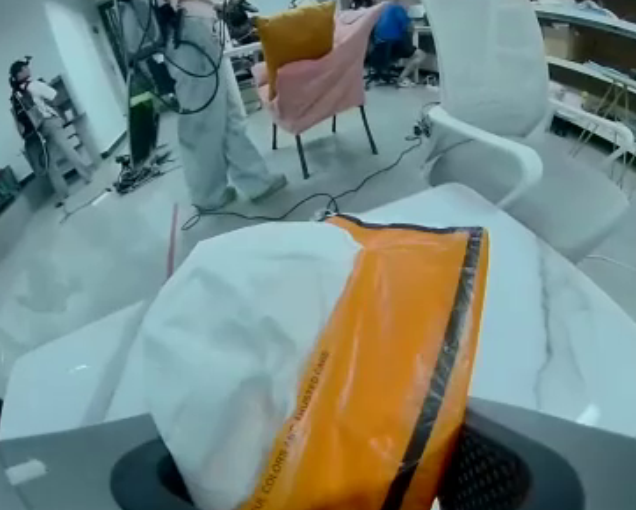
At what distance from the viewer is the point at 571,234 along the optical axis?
1.304ft

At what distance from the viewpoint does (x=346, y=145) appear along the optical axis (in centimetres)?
175.7

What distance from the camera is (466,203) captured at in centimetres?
44.6

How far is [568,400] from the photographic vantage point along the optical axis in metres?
0.192

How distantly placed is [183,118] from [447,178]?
1105 mm

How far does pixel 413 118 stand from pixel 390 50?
1656mm

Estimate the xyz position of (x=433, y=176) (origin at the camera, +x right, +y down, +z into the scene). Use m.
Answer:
(0.320, -0.222, 0.690)

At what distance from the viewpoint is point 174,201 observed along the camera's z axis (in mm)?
1610

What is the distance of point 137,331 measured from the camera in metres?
0.362

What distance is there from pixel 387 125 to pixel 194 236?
5.342 ft

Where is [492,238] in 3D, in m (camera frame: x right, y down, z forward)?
(0.280, -0.029, 0.375)

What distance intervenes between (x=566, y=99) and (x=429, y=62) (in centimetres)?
229.7

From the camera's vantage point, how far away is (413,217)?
439 millimetres

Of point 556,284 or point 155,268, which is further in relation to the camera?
point 155,268

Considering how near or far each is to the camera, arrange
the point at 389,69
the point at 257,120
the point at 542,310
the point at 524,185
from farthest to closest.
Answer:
1. the point at 389,69
2. the point at 257,120
3. the point at 524,185
4. the point at 542,310

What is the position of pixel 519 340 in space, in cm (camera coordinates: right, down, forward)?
(23.6, 10.0, 25.5)

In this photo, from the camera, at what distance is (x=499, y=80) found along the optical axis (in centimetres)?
51.7

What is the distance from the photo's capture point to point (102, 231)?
5.137 feet

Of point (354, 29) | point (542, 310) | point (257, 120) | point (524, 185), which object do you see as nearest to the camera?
point (542, 310)

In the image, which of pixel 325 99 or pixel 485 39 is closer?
pixel 485 39

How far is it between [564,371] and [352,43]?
152.1 cm

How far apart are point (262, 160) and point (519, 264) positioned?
52.15 inches
